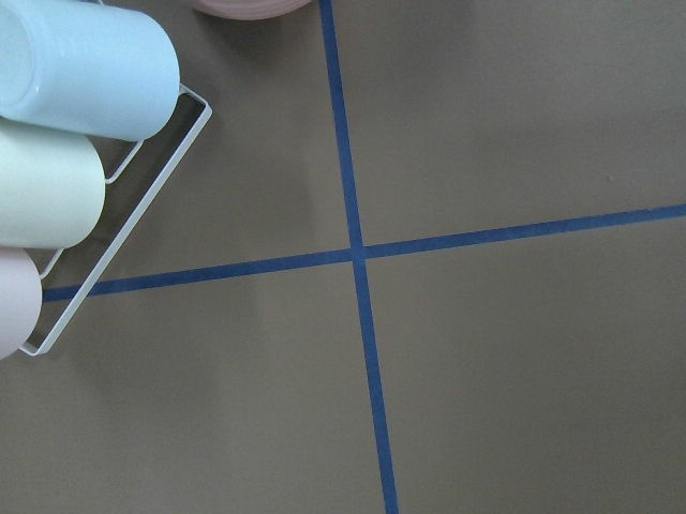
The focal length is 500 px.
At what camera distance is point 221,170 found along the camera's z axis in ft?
1.258

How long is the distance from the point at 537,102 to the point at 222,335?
0.306m

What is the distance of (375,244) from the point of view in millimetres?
384

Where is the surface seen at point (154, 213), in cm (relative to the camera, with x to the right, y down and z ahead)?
(-14.4, -3.5, 38.0)

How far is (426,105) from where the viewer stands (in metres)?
0.392

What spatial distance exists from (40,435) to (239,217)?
0.716 feet

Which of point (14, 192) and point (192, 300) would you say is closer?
point (14, 192)

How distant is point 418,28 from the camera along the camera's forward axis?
1.297 ft

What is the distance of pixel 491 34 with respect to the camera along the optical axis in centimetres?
39.7

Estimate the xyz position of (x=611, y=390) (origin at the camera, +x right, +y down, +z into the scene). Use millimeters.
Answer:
(206, 100, 382)

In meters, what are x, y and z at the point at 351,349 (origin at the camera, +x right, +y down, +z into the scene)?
(0.006, 0.068, 0.378)

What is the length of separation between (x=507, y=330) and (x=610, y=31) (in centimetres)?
25.5

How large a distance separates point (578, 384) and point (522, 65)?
254mm

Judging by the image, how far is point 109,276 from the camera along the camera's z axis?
37.6cm

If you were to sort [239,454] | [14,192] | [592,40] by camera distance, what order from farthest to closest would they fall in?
[592,40] → [239,454] → [14,192]

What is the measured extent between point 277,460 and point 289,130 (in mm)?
252

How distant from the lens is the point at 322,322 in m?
0.379

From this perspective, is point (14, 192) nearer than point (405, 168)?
Yes

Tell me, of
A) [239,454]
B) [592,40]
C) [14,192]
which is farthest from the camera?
[592,40]

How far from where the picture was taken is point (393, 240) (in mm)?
385

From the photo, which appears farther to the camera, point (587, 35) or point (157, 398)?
point (587, 35)

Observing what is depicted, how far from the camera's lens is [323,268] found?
382 millimetres

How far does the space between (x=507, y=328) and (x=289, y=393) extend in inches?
6.82
